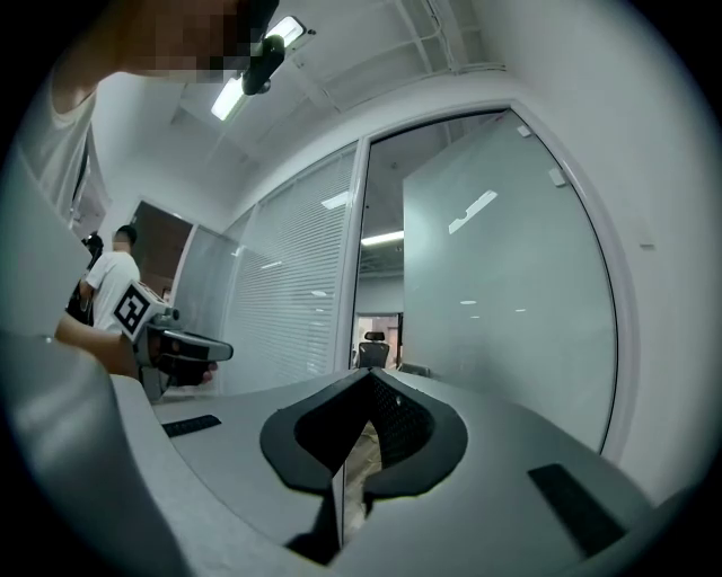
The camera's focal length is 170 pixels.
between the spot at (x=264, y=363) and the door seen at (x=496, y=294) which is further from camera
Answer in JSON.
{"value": "spot at (x=264, y=363)"}
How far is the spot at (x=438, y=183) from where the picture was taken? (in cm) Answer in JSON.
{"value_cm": 49.1}
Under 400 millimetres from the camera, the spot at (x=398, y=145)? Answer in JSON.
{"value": false}
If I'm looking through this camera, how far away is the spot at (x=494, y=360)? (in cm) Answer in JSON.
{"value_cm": 32.1}
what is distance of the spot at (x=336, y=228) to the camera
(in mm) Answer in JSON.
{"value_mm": 588}
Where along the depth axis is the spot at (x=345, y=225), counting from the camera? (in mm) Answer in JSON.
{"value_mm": 563}
